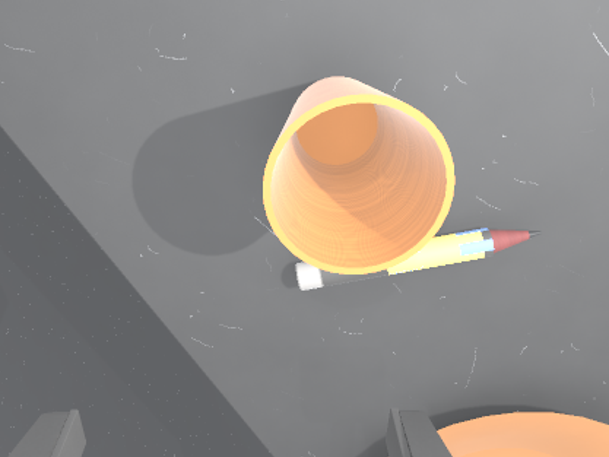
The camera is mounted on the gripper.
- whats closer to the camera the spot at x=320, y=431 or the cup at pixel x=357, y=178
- The cup at pixel x=357, y=178.
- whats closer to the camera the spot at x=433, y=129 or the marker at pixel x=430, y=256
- The spot at x=433, y=129.
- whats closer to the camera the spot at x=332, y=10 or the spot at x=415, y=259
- The spot at x=332, y=10.
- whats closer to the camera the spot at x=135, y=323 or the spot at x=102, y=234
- The spot at x=102, y=234.
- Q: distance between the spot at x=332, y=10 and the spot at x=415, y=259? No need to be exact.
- 6 in.
